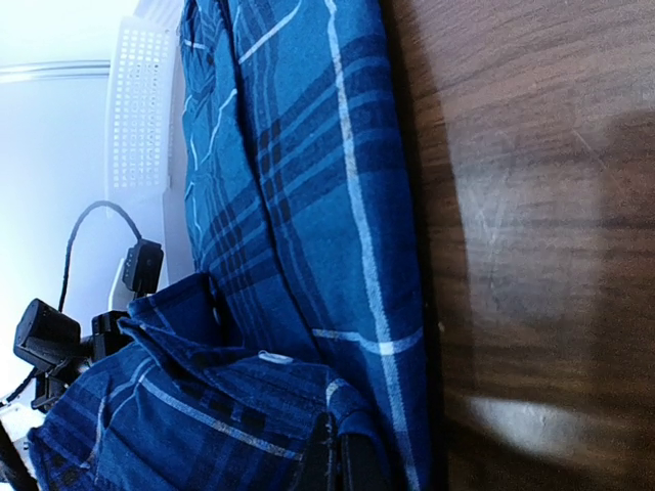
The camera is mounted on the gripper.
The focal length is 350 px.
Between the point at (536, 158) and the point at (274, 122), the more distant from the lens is the point at (274, 122).
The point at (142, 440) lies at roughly 3 inches from the camera.
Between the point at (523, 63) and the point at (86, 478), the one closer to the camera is the point at (523, 63).
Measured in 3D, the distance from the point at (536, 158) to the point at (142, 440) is 5 inches.
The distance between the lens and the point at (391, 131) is 3 inches.
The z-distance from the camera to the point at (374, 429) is 3 inches.
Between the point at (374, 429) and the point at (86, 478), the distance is 4 inches.
